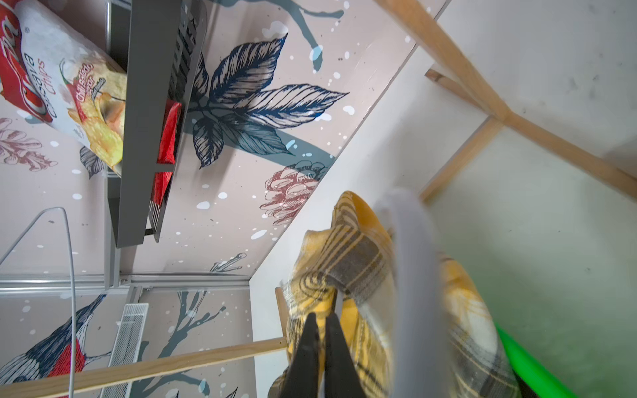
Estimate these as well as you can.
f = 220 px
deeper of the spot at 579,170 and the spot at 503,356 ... spot at 579,170
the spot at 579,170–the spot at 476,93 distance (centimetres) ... 12
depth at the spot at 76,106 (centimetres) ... 27
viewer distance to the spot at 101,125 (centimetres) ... 28
